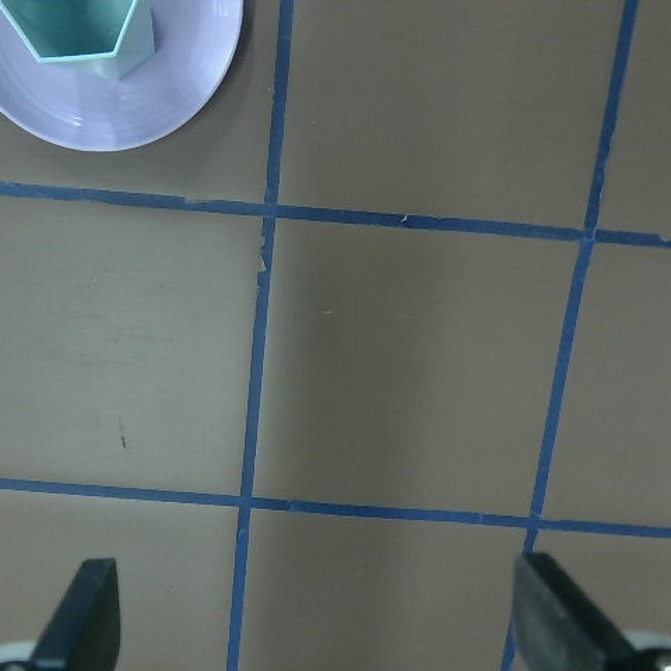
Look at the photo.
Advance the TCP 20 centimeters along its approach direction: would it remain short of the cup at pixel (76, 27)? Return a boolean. True
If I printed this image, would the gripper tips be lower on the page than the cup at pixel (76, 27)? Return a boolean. True.
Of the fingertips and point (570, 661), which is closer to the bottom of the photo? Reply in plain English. Point (570, 661) is nearer the bottom of the photo than the fingertips.
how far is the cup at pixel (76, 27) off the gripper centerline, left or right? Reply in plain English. Taken left-right from the claw, the cup at pixel (76, 27) is located 5.7 inches left.
